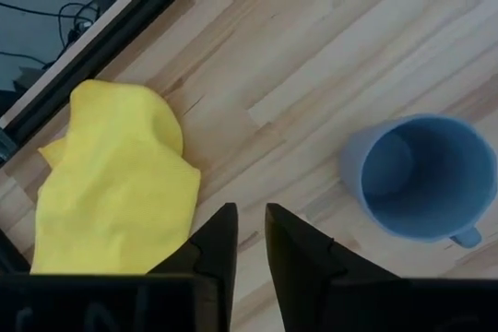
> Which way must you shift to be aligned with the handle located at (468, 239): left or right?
Hmm, right.
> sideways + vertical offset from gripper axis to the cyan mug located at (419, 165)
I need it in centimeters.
You'd move 16.9 centimeters right and 3.7 centimeters down.
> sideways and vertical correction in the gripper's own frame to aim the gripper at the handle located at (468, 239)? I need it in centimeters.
Shift 16.7 centimeters right and 6.8 centimeters down.
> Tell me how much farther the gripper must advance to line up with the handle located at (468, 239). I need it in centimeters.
Approx. 9.1 centimeters.
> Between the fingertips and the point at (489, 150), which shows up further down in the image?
In the image, the fingertips appear further down.
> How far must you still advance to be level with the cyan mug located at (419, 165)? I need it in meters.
Estimated 0.166 meters.
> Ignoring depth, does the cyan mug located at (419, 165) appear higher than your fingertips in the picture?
Yes.
